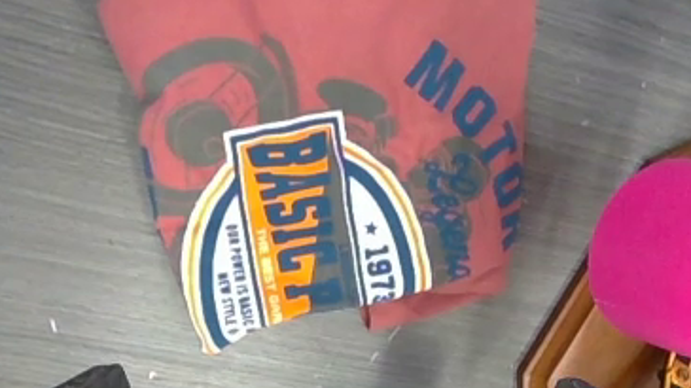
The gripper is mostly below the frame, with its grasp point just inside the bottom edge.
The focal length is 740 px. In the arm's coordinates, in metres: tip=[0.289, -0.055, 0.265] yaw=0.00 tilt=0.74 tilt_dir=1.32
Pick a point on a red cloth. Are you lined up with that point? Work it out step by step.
Red cloth: at (318, 6)
Spot straight below the gripper: (238, 256)
Offset right in the picture ≈ 0.038 m
Offset up in the picture ≈ 0.118 m
Picture right, in the arm's axes = (cos(yaw), sin(yaw)) = (cos(0.00), sin(0.00)) = (1.000, 0.000)
Picture up, in the arm's axes = (-sin(yaw), cos(yaw)) = (0.000, 1.000)
Move = offset right × picture right + offset up × picture up = 0.038 × (1.000, 0.000) + 0.118 × (0.000, 1.000) = (0.038, 0.118) m
Target = tip + move = (0.289, -0.055) + (0.038, 0.118) = (0.327, 0.063) m
Length of the move = √(0.038² + 0.118²) = 0.124 m
Lined up (within 0.02 m)? 0.124 ≥ 0.02, so no
